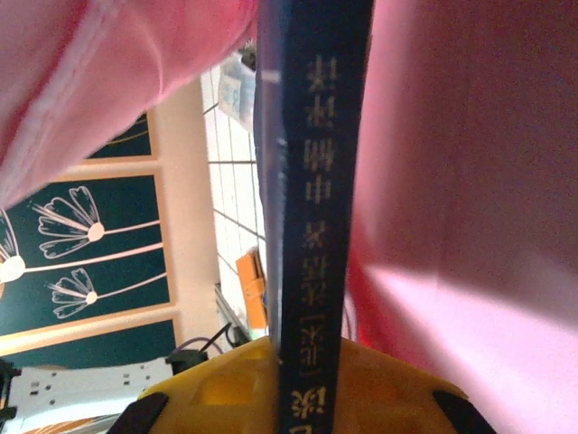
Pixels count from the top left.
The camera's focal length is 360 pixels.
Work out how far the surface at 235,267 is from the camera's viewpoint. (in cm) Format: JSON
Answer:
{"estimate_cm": 65.6}
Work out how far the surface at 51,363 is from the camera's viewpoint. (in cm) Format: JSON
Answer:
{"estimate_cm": 74.6}
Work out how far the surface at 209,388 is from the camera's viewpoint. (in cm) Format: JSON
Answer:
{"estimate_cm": 6.7}
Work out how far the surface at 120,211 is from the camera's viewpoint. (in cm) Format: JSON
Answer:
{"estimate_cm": 78.2}
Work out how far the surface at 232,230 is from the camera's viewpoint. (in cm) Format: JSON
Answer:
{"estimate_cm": 63.2}
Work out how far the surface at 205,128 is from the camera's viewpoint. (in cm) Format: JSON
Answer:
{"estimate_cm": 72.8}
